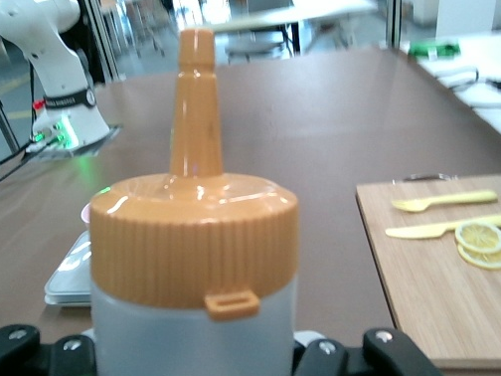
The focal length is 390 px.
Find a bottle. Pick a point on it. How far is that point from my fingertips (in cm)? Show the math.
Where the fingertips would meet: at (209, 308), depth: about 16.4 cm
Bottle: at (196, 242), depth: about 7.8 cm
Ahead = object depth - fingertip depth = 7.8 - 16.4 = -8.6 cm
Right of the fingertips: about 0.3 cm
Down from the fingertips: about -4.5 cm
Distance = sqrt(ahead^2 + right^2 + down^2) = sqrt((-8.6)^2 + 0.3^2 + (-4.5)^2) = 9.7 cm
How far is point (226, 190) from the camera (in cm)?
9.3
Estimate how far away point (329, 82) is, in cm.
124.0
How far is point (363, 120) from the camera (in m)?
0.94
